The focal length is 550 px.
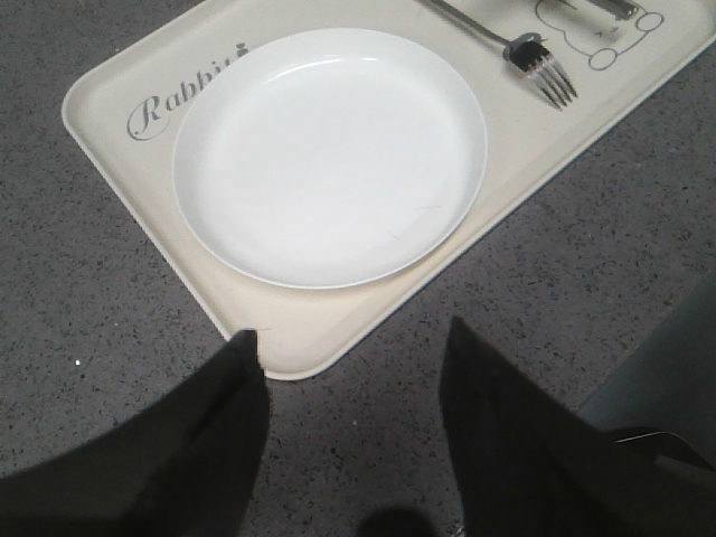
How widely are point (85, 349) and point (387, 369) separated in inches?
6.45

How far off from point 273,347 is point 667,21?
33.0 cm

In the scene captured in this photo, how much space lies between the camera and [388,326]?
28.8 cm

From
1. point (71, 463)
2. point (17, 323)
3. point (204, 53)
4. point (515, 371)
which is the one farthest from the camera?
point (204, 53)

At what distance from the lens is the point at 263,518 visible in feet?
0.827

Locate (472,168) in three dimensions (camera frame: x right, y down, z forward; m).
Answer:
(0.066, -0.044, 0.318)

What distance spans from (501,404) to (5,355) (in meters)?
0.305

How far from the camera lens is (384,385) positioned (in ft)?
0.901

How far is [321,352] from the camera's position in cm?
28.4

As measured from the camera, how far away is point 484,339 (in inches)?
11.08

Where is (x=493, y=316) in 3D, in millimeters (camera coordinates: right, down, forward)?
(70, 38, 286)

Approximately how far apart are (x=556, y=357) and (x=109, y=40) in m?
0.378

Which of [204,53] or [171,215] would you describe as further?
[204,53]

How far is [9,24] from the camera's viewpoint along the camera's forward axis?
0.432 m

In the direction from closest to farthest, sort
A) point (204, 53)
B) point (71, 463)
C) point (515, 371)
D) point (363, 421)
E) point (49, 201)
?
point (71, 463) < point (515, 371) < point (363, 421) < point (49, 201) < point (204, 53)

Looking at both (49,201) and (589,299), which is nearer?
(589,299)

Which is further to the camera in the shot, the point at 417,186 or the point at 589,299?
the point at 417,186

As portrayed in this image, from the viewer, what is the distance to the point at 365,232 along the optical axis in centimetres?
31.4

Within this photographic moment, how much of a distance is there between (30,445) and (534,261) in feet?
0.906

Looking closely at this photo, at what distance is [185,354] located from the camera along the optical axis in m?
0.293

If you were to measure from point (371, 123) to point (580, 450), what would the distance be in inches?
11.59

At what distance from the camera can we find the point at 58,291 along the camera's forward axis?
31.7cm

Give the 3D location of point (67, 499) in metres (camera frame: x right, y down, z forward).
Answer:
(-0.032, 0.028, 0.061)
